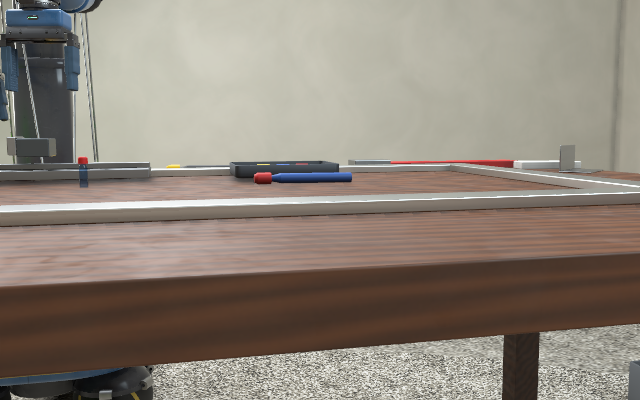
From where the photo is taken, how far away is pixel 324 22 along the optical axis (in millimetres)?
3096

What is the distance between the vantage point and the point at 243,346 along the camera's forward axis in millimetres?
352

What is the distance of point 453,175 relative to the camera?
3.713 feet

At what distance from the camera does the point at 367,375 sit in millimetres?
2179

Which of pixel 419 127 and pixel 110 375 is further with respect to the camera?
pixel 419 127

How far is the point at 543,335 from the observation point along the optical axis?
8.522 ft

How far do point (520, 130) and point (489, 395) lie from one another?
1.817 meters

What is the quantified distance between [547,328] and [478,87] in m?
3.086

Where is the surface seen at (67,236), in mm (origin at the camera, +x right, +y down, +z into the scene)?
(-197, 28, 477)

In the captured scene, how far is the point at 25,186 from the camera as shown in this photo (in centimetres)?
94.4

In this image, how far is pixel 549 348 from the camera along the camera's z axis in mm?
2441

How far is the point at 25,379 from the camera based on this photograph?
1577mm

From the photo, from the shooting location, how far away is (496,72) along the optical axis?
3.330 meters

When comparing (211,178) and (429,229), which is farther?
(211,178)

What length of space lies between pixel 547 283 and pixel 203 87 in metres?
2.771

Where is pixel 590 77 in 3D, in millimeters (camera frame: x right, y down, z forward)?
(1531, -693, 3459)

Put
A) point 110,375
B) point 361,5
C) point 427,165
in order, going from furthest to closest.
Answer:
point 361,5, point 110,375, point 427,165

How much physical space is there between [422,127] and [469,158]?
12.76 inches

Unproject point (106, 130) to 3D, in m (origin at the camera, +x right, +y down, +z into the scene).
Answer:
(-1.020, -0.332, 2.921)

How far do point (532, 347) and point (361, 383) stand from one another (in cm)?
81.9

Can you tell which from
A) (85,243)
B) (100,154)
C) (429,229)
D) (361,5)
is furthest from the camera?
(361,5)

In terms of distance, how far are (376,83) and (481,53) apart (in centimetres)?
61.5

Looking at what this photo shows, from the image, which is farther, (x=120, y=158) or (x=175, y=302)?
(x=120, y=158)
